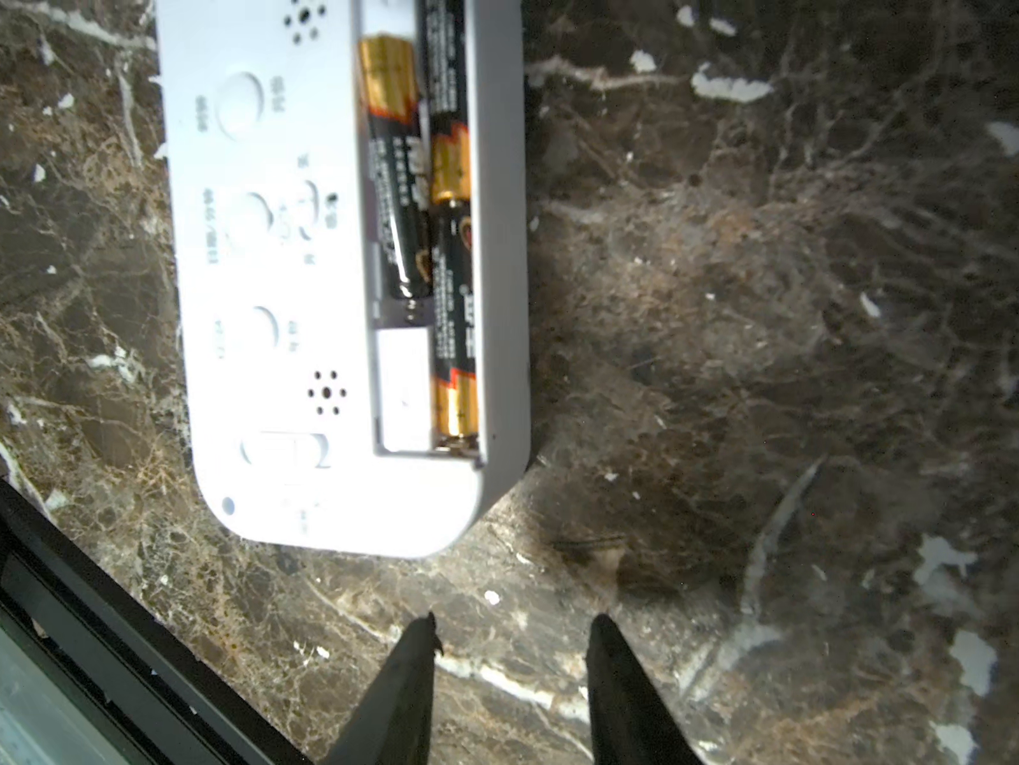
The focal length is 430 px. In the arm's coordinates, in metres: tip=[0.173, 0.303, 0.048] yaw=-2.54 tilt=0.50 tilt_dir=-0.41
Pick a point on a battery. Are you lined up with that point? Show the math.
Battery: pixel (389, 57)
Going straight down, the gripper lands at: (540, 567)
Offset right in the picture ≈ -0.017 m
Offset up in the picture ≈ 0.109 m
Picture right, in the arm's axes = (cos(yaw), sin(yaw)) = (cos(-2.54), sin(-2.54)) = (-0.824, -0.566)
Picture up, in the arm's axes = (-sin(yaw), cos(yaw)) = (0.566, -0.824)
Move = offset right · picture right + offset up · picture up = -0.017 · (-0.824, -0.566) + 0.109 · (0.566, -0.824) = (0.076, -0.080) m
Goal = tip + move = (0.173, 0.303) + (0.076, -0.080) = (0.249, 0.223) m
Length of the move = √(0.076² + (-0.080)²) = 0.110 m
Lined up (within 0.02 m)? 0.110 ≥ 0.02, so no
